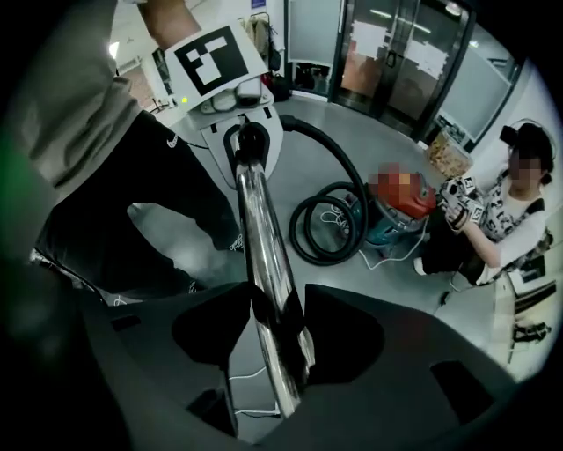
1. What's the distance to the spot at pixel [176, 265] from the camera position, in cm?
around 71.6 cm
2. depth from camera for the hose coil
In cm, please.
around 82.3 cm
